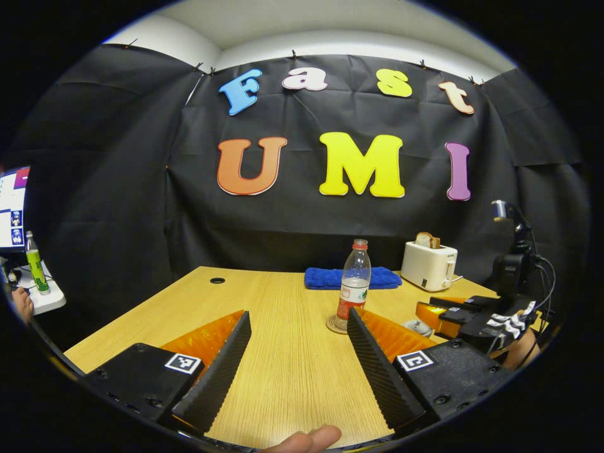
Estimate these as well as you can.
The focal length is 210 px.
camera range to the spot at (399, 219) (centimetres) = 70
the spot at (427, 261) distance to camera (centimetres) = 55
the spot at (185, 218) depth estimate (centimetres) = 75
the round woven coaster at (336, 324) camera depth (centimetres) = 38
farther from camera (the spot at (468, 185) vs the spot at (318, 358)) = spot at (468, 185)
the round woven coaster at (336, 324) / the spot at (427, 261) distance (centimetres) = 39
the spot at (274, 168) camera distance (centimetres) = 74
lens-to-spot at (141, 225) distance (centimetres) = 60
